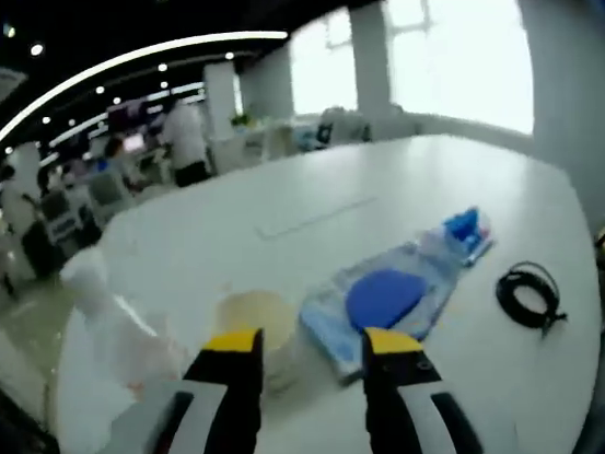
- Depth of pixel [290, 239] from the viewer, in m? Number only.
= 0.412
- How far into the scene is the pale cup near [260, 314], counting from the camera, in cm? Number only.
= 16.8
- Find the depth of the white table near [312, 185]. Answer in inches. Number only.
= 25.7
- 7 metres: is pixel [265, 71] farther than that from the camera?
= No.
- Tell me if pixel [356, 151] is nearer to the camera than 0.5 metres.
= No.
